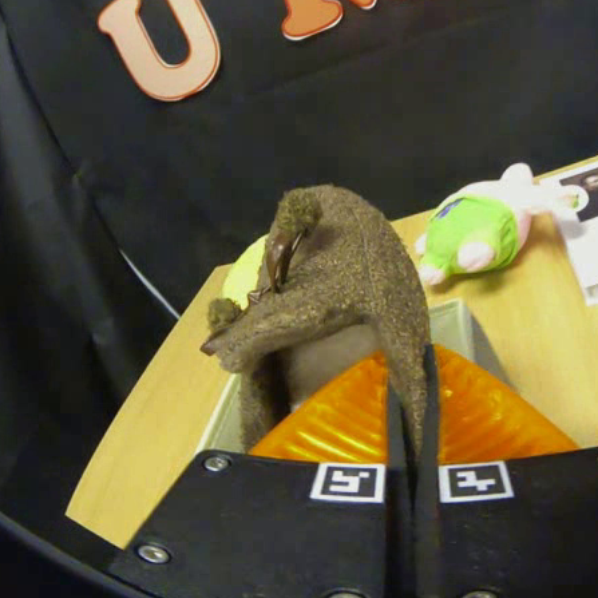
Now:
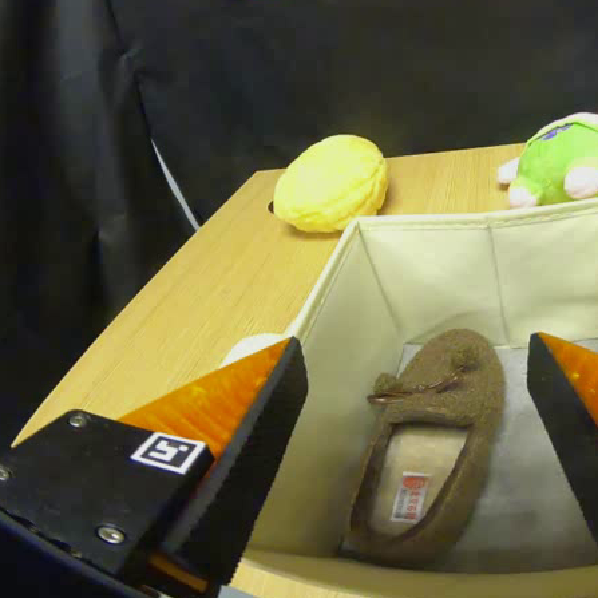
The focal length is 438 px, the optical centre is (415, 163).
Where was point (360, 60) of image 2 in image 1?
[282, 150]
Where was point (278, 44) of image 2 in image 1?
[207, 145]
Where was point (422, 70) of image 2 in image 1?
[339, 150]
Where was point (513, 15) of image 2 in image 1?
[409, 83]
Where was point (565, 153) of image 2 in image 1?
[457, 229]
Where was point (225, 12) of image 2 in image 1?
[154, 122]
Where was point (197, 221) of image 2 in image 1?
[177, 315]
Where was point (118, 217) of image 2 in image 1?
[105, 321]
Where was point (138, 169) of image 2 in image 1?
[113, 276]
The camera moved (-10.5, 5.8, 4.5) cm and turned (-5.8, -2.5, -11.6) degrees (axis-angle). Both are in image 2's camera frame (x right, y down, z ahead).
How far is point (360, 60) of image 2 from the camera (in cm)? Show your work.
Same point in image 1: (282, 150)
Lens distortion: too large to triangulate
Estimated depth ≈ 79.6 cm
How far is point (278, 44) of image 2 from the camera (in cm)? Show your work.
Same point in image 1: (207, 145)
Lens distortion: too large to triangulate
Estimated depth ≈ 80.7 cm
